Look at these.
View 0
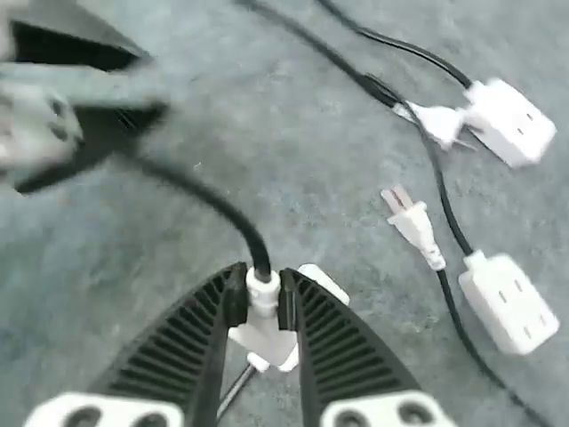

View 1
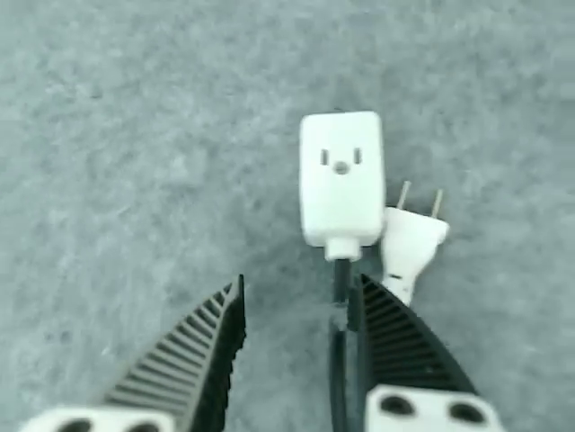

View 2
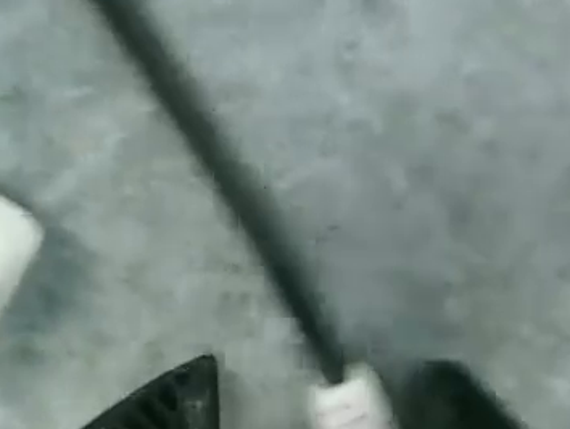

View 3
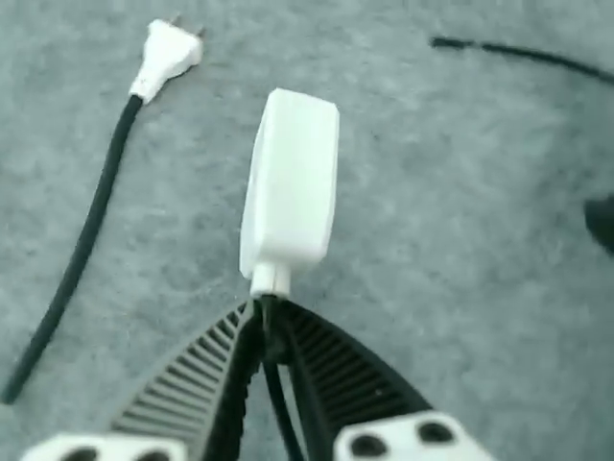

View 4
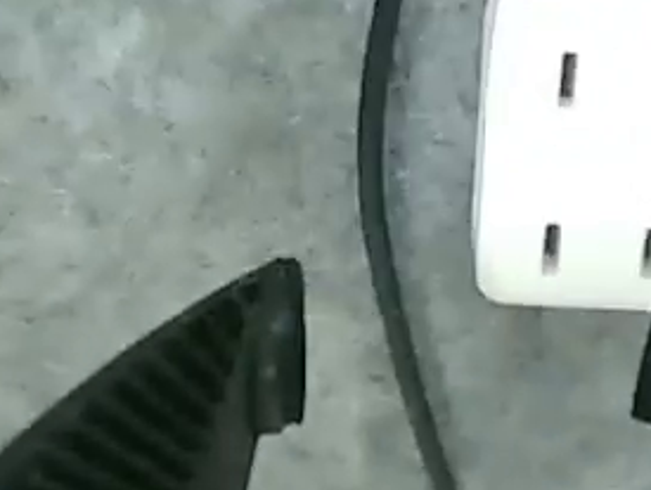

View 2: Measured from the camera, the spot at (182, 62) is eleven centimetres away.
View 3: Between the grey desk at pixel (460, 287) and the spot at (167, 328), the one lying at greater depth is the grey desk at pixel (460, 287).
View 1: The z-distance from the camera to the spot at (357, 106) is fifteen centimetres.
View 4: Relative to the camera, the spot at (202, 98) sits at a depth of fifteen centimetres.
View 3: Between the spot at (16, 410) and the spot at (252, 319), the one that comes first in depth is the spot at (252, 319).
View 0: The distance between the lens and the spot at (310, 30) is twenty-five centimetres.
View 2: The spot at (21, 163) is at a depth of eleven centimetres.
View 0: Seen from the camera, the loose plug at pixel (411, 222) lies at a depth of twenty-two centimetres.
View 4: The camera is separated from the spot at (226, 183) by sixteen centimetres.
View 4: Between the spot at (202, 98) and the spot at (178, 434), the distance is six centimetres.
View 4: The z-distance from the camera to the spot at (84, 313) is eighteen centimetres.
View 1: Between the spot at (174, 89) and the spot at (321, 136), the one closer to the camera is the spot at (321, 136).
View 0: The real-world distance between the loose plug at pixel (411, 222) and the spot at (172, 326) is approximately sixteen centimetres.
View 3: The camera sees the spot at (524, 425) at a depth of twenty centimetres.
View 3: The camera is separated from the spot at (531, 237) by twenty-one centimetres.
